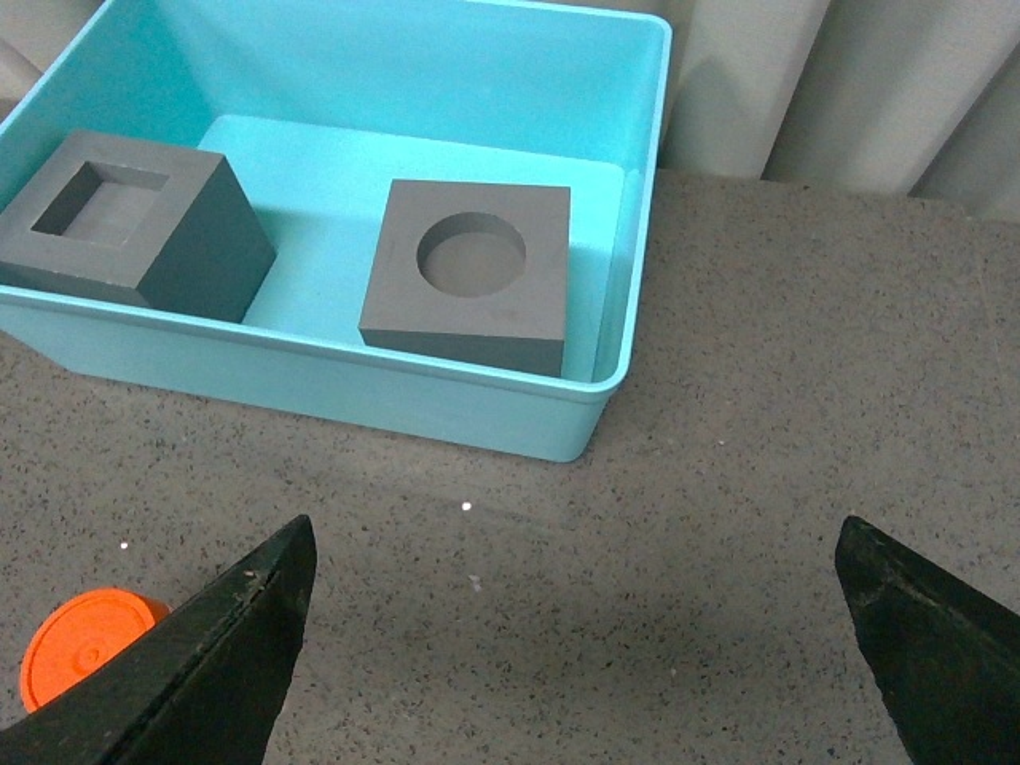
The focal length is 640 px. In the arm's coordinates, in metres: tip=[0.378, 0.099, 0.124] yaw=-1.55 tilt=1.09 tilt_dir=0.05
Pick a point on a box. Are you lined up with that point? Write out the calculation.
Box: pixel (588, 416)
Where the gripper would land if lowered vertically: (545, 696)
Gap right in the picture ≈ 0.019 m
Gap up in the picture ≈ 0.099 m
Picture right, in the arm's axes = (cos(yaw), sin(yaw)) = (cos(-1.55), sin(-1.55)) = (0.021, -1.000)
Picture up, in the arm's axes = (-sin(yaw), cos(yaw)) = (1.000, 0.021)
Move = gap right · picture right + gap up · picture up = 0.019 · (0.021, -1.000) + 0.099 · (1.000, 0.021) = (0.099, -0.017) m
Target = tip + move = (0.378, 0.099) + (0.099, -0.017) = (0.477, 0.082) m
Length of the move = √(0.099² + (-0.017)²) = 0.100 m
Lined up (within 0.02 m)? 0.100 ≥ 0.02, so no
